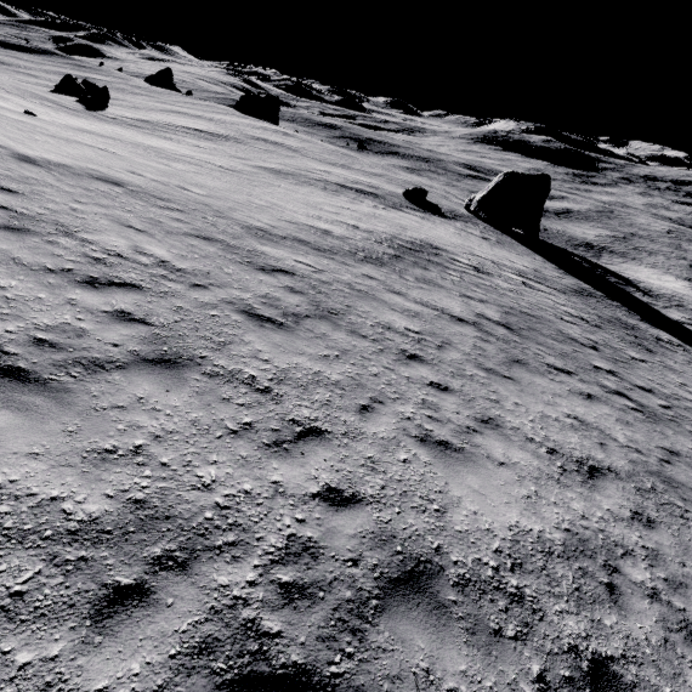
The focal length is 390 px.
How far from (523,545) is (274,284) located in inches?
280

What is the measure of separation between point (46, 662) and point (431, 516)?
398 cm

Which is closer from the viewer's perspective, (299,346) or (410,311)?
(299,346)

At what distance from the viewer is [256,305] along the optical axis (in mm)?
8088

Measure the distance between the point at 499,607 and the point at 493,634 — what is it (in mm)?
345

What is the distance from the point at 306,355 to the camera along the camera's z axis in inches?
283

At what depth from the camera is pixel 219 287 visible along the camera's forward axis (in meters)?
8.09

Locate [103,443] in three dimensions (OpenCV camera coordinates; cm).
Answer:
(-250, 101, 399)

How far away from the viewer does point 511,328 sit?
1357cm

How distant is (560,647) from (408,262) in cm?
1416

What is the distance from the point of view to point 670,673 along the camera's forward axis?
4.60m

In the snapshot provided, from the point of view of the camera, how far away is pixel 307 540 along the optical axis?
162 inches

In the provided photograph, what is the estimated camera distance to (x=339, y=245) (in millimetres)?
15271

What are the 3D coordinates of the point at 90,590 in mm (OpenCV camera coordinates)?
(-1950, 1863, 2952)

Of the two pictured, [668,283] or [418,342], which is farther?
[668,283]

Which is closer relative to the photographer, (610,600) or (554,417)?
(610,600)

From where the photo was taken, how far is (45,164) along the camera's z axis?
1066 cm

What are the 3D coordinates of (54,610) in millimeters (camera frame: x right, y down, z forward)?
(-2091, 1888, 2769)

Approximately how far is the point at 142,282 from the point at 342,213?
660 inches

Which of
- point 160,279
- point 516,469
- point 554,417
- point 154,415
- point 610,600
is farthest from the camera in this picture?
point 554,417

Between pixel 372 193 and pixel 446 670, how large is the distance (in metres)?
35.2

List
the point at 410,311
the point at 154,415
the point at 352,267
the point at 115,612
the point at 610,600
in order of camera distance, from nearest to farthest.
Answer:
the point at 115,612
the point at 154,415
the point at 610,600
the point at 410,311
the point at 352,267

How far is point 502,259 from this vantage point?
26847mm
